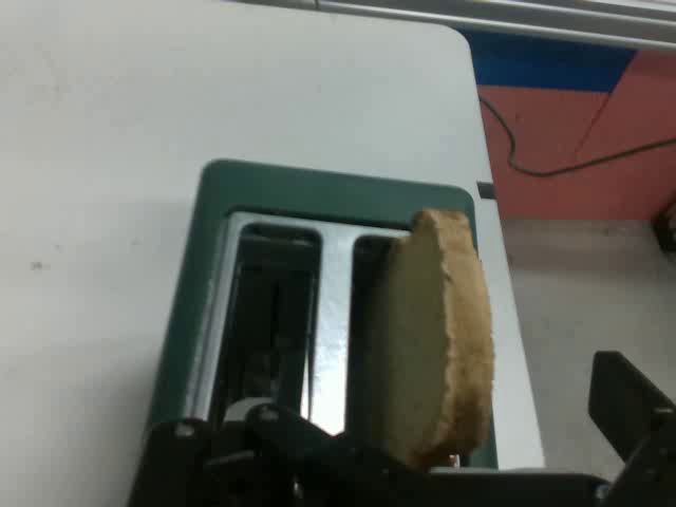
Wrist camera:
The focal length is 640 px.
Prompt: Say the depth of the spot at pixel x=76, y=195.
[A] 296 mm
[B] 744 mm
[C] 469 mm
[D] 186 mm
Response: [C]

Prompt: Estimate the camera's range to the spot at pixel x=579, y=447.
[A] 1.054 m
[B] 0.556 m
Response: [A]

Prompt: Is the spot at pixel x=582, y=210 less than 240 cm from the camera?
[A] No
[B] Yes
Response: [B]

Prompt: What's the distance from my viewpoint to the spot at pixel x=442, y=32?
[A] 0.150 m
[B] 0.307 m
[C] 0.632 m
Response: [C]

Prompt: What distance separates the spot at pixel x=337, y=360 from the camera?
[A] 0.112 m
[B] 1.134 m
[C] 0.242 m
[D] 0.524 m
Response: [C]

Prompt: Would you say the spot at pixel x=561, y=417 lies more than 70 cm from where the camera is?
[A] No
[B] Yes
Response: [B]

